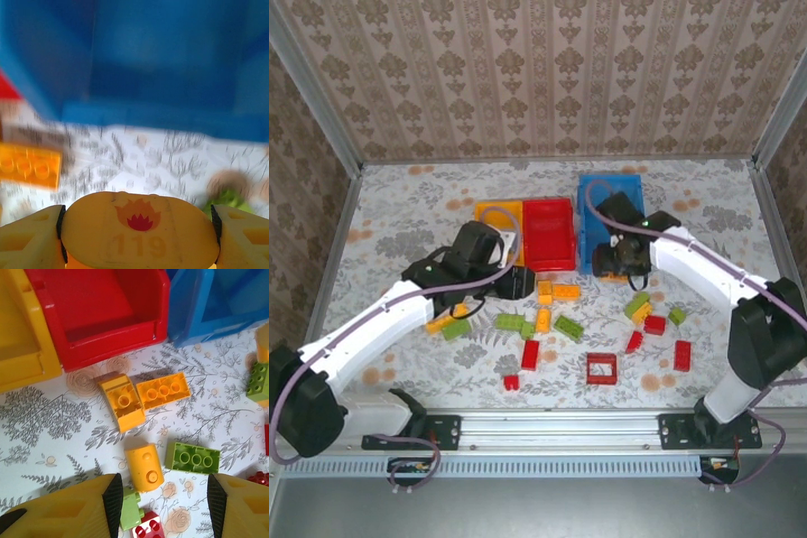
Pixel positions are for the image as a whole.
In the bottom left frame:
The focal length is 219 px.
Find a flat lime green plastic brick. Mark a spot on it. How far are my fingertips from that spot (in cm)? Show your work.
Where the fingertips would meet: at (165, 483), depth ≈ 9.4 cm
Flat lime green plastic brick: at (193, 457), depth ≈ 25.7 cm
Forward = object depth - fingertip depth = 25.7 - 9.4 = 16.3 cm
Right of the fingertips ≈ 3.6 cm
Down from the fingertips ≈ 2.8 cm
Distance = √(forward² + right² + down²) = √(16.3² + 3.6² + 2.8²) = 16.9 cm
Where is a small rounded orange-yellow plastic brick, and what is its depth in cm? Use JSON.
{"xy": [143, 467], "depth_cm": 22.5}
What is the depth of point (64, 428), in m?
0.23
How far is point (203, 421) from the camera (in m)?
0.29
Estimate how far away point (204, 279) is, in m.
0.19
